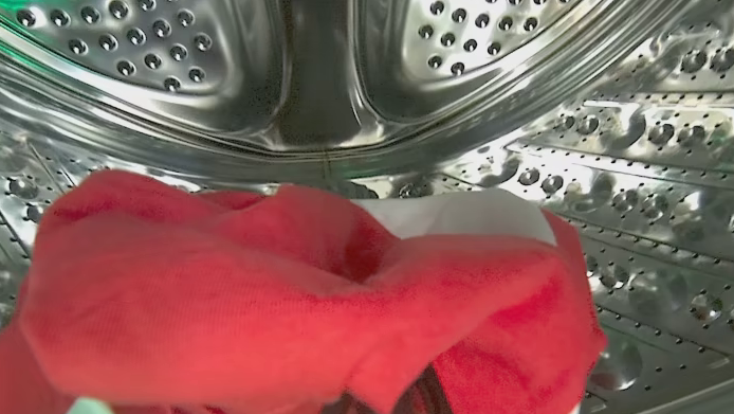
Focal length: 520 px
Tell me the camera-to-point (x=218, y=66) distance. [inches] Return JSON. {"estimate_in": 13.2}
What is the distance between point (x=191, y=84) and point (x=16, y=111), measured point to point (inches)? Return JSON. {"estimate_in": 3.8}
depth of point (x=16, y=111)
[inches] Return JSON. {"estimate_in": 11.9}
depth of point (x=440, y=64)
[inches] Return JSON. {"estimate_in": 13.5}
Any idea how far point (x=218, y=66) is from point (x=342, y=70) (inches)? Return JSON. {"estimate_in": 3.0}
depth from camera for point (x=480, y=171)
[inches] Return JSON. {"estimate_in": 13.7}
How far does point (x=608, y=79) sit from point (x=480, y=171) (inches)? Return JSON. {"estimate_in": 3.7}
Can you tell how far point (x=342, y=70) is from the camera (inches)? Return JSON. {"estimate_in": 13.3}
